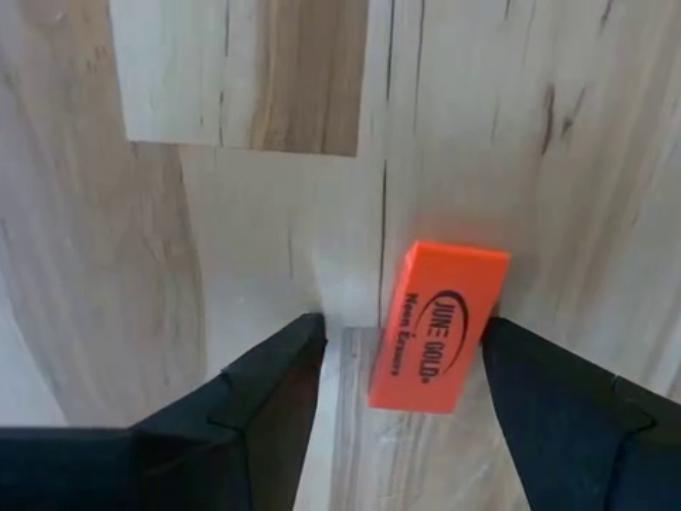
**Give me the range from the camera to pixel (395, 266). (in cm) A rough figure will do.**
Approximately 9 centimetres.

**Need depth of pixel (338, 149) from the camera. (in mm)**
Close to 80 millimetres.

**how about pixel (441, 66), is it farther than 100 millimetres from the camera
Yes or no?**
No

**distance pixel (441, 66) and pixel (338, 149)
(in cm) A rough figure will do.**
Approximately 2 centimetres.

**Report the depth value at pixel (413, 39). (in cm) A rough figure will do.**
Pixel (413, 39) sits about 7 centimetres away.

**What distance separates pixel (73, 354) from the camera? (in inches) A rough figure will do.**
I'd estimate 4 inches.

